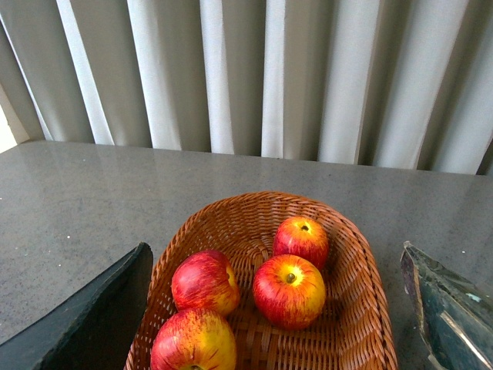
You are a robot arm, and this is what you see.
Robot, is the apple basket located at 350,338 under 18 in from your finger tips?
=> Yes.
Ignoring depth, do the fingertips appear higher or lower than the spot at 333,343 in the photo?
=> Higher.
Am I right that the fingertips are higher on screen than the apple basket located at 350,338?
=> Yes.
